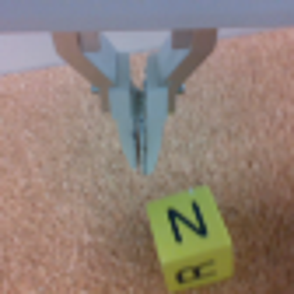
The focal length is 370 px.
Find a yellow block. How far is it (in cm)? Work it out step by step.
Pixel: (194, 243)
Edges: (160, 246), (224, 230)
Size in the image = √((224 - 160)² + (246 - 230)²) = 66 px
True size ≈ 3.1 cm
Distance from the camera = focal length · true size / size in the image = 370 · 3.1 / 66 = 17.4 cm
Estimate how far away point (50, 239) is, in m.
0.223
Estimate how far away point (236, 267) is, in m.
0.193
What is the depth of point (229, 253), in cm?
17.2
